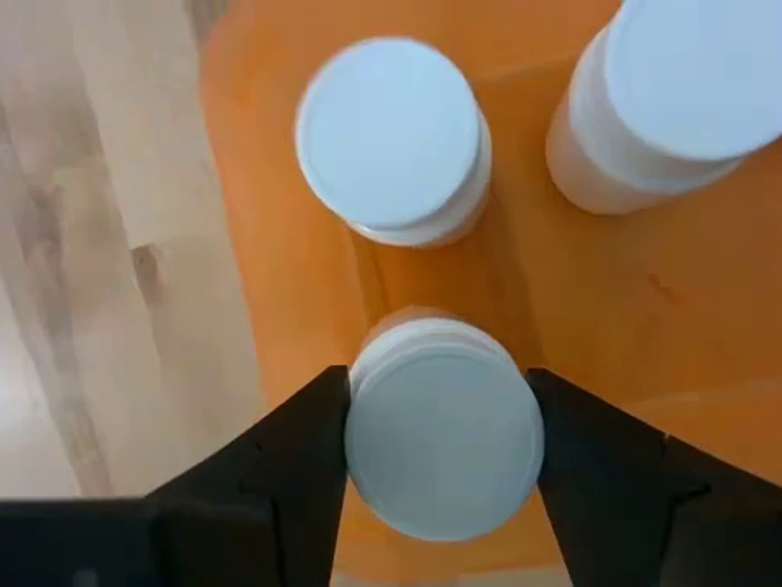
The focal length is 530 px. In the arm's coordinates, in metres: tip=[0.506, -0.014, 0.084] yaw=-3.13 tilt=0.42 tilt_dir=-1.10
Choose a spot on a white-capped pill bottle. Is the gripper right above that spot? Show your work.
White-capped pill bottle: at (443, 444)
Spot straight below the gripper: (439, 390)
Error right in the picture ≈ 0.002 m
Error up in the picture ≈ -0.008 m
Picture right, in the arm's axes = (cos(yaw), sin(yaw)) = (cos(-3.13), sin(-3.13)) = (-1.000, -0.012)
Picture up, in the arm's axes = (-sin(yaw), cos(yaw)) = (0.012, -1.000)
Move = error right · picture right + error up · picture up = 0.002 · (-1.000, -0.012) + (-0.008) · (0.012, -1.000) = (-0.002, 0.008) m
Target = tip + move = (0.506, -0.014) + (-0.002, 0.008) = (0.504, -0.006) m
Distance to move = √((-0.002)² + 0.008²) = 0.008 m
Lined up (within 0.02 m)? 0.008 < 0.02, so yes
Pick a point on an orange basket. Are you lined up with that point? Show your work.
Orange basket: at (712, 343)
Spot straight below the gripper: (439, 390)
Error right in the picture ≈ 0.079 m
Error up in the picture ≈ 0.007 m
Picture right, in the arm's axes = (cos(yaw), sin(yaw)) = (cos(-3.13), sin(-3.13)) = (-1.000, -0.012)
Picture up, in the arm's axes = (-sin(yaw), cos(yaw)) = (0.012, -1.000)
Move = error right · picture right + error up · picture up = 0.079 · (-1.000, -0.012) + 0.007 · (0.012, -1.000) = (-0.079, -0.008) m
Target = tip + move = (0.506, -0.014) + (-0.079, -0.008) = (0.427, -0.022) m
Distance to move = √((-0.079)² + (-0.008)²) = 0.079 m
Lined up (within 0.02 m)? 0.079 ≥ 0.02, so no
